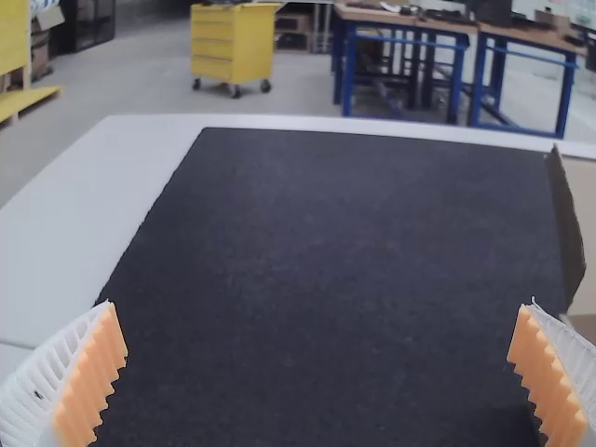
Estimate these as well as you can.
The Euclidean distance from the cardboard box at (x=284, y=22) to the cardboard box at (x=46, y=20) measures 350.8 cm.
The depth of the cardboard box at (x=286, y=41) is 712.0 cm.
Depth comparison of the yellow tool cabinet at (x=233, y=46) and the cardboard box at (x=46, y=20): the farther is the cardboard box.
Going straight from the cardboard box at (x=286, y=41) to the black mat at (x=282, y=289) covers 724.7 cm.
